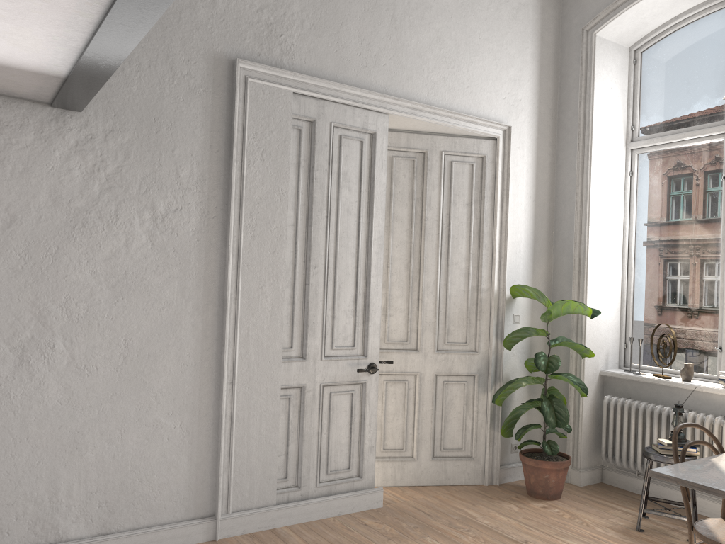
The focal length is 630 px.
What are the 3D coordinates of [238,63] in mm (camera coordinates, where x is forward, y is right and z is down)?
(3850, -758, -1312)

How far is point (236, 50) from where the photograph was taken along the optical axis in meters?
3.87

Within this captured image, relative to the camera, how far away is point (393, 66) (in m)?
4.53

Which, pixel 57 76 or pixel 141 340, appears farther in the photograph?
pixel 141 340

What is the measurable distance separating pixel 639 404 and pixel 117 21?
4.48 metres

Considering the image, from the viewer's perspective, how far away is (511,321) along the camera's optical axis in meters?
5.22

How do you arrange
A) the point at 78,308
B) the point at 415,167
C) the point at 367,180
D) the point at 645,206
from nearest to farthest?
the point at 78,308, the point at 367,180, the point at 415,167, the point at 645,206

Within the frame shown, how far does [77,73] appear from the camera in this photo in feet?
8.97

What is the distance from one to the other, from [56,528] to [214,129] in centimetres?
239

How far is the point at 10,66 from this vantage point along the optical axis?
2.73 m

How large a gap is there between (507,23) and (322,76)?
1.89 metres

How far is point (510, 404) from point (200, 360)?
8.84ft

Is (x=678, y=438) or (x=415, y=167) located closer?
(x=678, y=438)

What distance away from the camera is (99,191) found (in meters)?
3.45

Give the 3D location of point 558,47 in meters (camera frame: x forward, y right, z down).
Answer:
(5.50, 1.72, -2.02)

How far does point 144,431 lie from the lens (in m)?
3.59

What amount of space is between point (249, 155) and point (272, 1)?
1007 mm

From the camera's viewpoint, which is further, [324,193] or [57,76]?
[324,193]

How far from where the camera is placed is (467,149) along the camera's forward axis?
200 inches

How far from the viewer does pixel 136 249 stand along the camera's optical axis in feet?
11.7

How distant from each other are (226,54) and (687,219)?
12.3ft

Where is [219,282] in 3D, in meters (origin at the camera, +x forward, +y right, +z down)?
(3.83, -0.87, 0.03)

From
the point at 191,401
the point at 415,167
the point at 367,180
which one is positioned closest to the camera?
the point at 191,401
